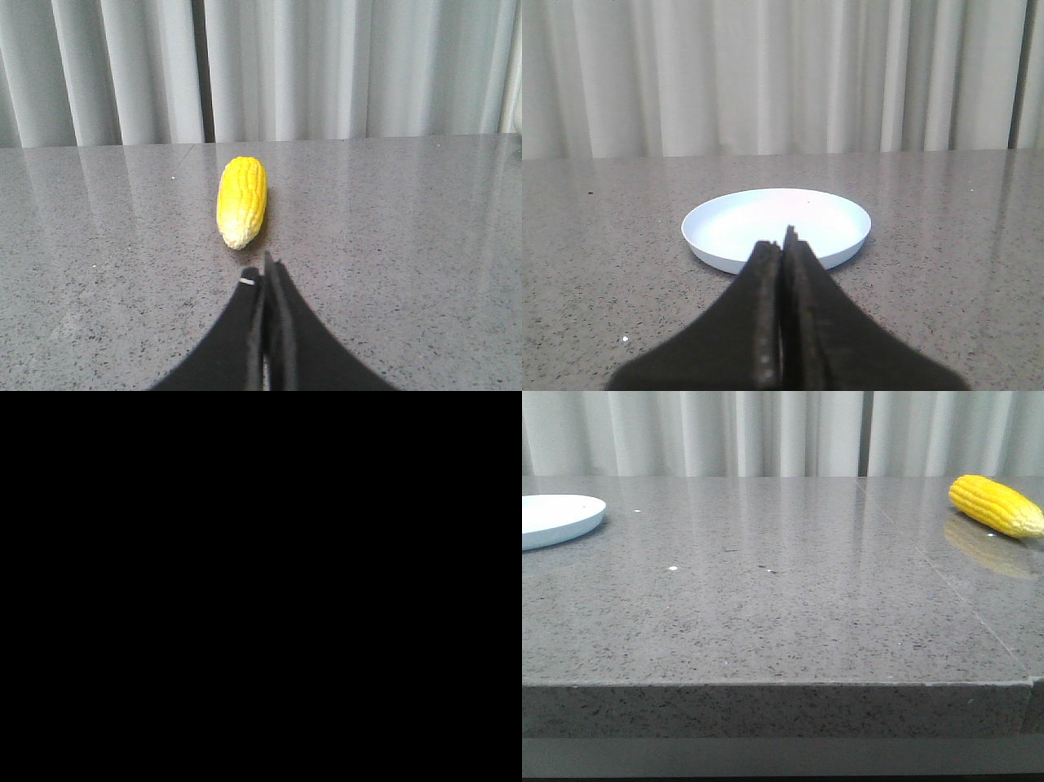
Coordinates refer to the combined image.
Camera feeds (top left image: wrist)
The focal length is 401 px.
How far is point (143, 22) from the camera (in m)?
0.710
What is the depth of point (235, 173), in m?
0.418
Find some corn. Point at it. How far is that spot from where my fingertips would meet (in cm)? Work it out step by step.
Where the fingertips would meet: pixel (268, 295), depth ≈ 11.7 cm
Corn: pixel (241, 201), depth ≈ 36.1 cm
Forward = object depth - fingertip depth = 36.1 - 11.7 = 24.4 cm
Right of the fingertips ≈ -1.8 cm
Down from the fingertips ≈ -1.8 cm
Total distance = √(forward² + right² + down²) = √(24.4² + (-1.8)² + (-1.8)²) = 24.5 cm
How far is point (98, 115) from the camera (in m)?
0.755
